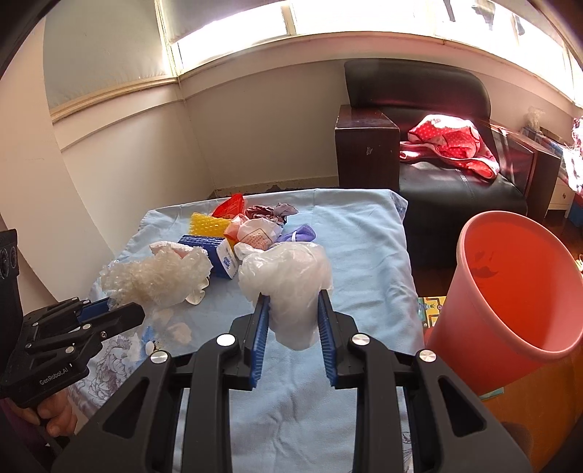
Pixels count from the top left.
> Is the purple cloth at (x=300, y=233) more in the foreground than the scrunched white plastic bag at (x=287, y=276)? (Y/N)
N
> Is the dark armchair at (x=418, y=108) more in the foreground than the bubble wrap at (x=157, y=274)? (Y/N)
N
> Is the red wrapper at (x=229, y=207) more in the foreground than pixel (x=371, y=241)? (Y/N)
N
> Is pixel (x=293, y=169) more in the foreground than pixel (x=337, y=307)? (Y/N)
N
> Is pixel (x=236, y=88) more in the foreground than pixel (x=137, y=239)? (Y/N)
N
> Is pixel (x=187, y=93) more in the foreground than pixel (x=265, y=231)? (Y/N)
N
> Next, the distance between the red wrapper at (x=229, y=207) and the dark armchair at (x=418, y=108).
around 1003 mm
